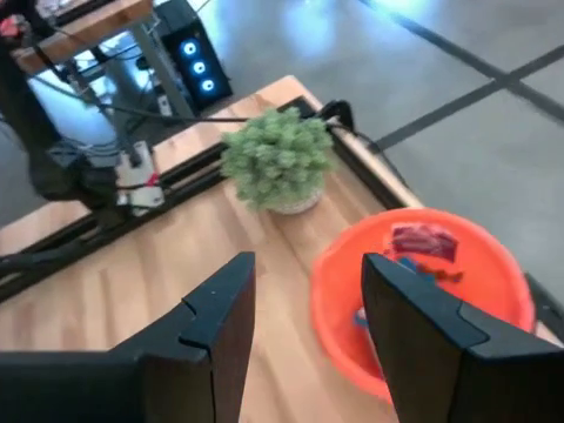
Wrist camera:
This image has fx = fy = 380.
1. What depth would a depth sensor at the camera report for the orange basket at pixel (482, 272)?
336 mm.
2. What depth would a depth sensor at the camera report for pixel (428, 209)?
352 mm.
3. What depth would a depth sensor at the camera report for pixel (524, 185)?
1427 mm.
4. What depth would a depth sensor at the camera report for pixel (28, 129)?
512 mm.
5. What depth would a depth sensor at the camera report for pixel (380, 205)?
533 mm.
6. What depth would a depth sensor at the camera report for pixel (326, 34)?
2522 mm.
7. Guess how far pixel (313, 148) is from the lens.
484 mm.
8. Along the viewing direction, how far away is pixel (62, 158)?
537 mm.
